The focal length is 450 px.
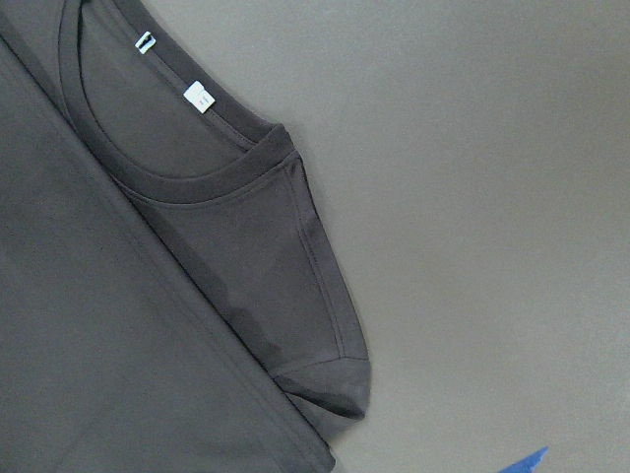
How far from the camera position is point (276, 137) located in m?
0.285

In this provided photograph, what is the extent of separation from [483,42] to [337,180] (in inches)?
4.39

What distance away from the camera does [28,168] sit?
1.103ft

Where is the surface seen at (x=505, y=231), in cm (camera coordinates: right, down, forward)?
(10.7, -0.2, 25.7)

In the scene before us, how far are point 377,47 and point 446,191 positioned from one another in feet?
0.305

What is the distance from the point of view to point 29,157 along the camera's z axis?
0.335m

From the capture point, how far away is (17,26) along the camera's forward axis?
328 mm

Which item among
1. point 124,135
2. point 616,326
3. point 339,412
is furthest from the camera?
point 124,135

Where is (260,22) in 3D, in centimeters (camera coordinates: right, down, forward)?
(-3.5, -13.2, 28.2)

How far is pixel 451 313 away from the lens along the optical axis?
0.881 ft

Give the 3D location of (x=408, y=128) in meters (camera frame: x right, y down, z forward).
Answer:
(0.054, -0.062, 0.266)

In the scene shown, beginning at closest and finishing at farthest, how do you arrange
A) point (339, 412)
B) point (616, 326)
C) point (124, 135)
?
point (616, 326)
point (339, 412)
point (124, 135)

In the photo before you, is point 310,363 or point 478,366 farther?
point 310,363

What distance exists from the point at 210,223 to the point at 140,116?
0.087 metres

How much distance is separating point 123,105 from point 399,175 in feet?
0.632

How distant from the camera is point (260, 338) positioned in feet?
0.980

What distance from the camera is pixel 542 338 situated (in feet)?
0.842

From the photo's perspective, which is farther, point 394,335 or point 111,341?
point 111,341

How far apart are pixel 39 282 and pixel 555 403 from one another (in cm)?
36.0

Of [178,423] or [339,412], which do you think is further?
[178,423]

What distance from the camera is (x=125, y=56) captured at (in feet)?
1.005

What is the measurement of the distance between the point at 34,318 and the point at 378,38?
12.54 inches

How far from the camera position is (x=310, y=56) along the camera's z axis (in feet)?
0.906
